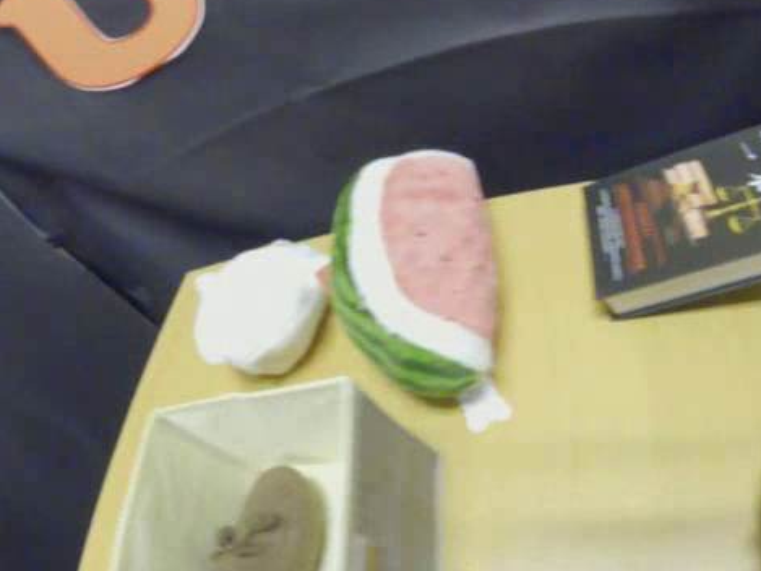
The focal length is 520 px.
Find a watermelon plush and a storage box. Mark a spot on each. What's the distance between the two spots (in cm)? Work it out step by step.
Watermelon plush: pixel (416, 273), depth ≈ 42.0 cm
Storage box: pixel (315, 427), depth ≈ 39.8 cm
Offset across the image ≈ 16.1 cm
Depth offset = 42.0 − 39.8 = 2.2 cm
Distance = √(offset across the image² + depth offset²) = √(16.1² + 2.2²) = 16.2 cm
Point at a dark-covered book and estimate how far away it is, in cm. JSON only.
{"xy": [732, 211], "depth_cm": 35.8}
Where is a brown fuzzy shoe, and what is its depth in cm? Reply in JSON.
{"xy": [271, 544], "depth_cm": 39.3}
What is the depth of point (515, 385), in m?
0.461
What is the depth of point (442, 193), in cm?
47.2
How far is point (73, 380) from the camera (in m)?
0.981
